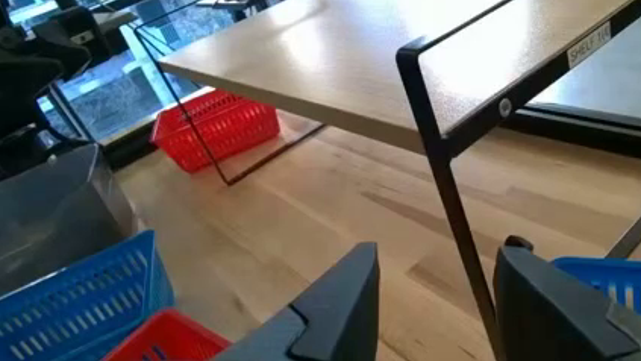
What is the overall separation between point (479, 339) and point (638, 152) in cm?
20.1

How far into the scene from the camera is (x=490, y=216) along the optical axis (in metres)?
0.36

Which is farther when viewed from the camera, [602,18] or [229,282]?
[229,282]

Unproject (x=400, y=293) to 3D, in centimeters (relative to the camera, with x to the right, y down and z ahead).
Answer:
(5.5, 7.6, 32.6)

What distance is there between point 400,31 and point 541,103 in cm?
19.9

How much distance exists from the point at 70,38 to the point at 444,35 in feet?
1.58

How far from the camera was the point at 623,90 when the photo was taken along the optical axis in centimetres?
210.7

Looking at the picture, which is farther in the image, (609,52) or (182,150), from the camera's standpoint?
(609,52)

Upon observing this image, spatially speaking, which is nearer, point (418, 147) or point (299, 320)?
point (299, 320)

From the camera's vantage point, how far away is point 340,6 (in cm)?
45.5

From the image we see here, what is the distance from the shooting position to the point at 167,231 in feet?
1.74

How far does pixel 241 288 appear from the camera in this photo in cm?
40.1

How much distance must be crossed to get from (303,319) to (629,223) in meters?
0.30

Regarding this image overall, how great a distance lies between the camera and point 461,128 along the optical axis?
7.09 inches

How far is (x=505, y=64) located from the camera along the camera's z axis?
0.679ft

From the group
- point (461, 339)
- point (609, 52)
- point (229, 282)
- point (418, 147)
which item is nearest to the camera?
point (418, 147)

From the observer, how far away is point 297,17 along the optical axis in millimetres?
484

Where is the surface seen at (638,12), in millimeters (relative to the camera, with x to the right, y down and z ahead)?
(162, -86, 228)

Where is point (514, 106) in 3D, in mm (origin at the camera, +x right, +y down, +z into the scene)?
(79, -30, 191)

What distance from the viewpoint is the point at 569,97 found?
225.1 centimetres

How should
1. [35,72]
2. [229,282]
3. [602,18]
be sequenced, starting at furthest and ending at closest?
[35,72] → [229,282] → [602,18]

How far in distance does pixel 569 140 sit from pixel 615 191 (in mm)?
82
